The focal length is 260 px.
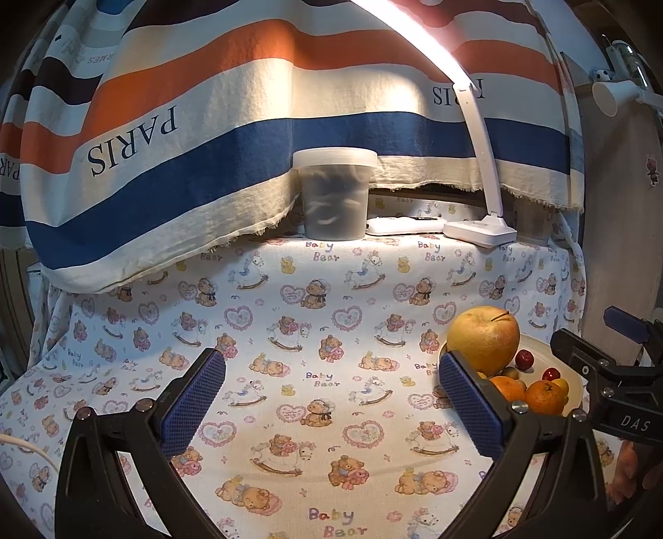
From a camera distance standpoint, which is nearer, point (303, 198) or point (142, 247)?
point (142, 247)

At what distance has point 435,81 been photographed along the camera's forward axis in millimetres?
309

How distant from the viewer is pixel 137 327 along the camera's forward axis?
0.274 meters

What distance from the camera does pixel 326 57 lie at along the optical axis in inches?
10.32

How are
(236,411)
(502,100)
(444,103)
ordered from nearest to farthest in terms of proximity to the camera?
1. (236,411)
2. (502,100)
3. (444,103)

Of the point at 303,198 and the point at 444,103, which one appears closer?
the point at 303,198

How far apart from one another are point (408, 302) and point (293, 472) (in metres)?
0.232

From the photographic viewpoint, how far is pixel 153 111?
191mm

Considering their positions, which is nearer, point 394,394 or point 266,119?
point 266,119

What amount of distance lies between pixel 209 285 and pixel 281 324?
0.100 metres

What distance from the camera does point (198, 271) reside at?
10.71 inches

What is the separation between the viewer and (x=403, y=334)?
1.038 feet

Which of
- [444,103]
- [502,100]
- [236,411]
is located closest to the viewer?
[236,411]

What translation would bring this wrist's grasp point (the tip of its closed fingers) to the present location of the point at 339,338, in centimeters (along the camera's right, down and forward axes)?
(1.3, 4.1, 17.9)

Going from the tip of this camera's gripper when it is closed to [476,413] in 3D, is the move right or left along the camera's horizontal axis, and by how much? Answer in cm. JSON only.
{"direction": "right", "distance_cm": 5.1}

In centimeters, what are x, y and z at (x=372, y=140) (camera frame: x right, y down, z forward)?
(5.8, -18.7, 31.1)

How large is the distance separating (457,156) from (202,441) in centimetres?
51.5

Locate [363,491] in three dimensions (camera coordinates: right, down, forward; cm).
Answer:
(2.4, 15.6, 13.6)

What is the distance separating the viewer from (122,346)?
26.7 cm

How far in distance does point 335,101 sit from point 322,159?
0.425 feet

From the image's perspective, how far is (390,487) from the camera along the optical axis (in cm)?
13.7

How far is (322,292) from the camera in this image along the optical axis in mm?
292

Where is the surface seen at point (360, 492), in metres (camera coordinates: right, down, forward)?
(0.022, 0.156, 0.135)

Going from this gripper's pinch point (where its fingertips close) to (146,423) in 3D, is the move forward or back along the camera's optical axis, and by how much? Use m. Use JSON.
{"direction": "back", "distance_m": 0.078}

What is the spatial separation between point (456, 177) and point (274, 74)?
32.6 cm

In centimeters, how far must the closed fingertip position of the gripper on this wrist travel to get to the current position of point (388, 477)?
12.8
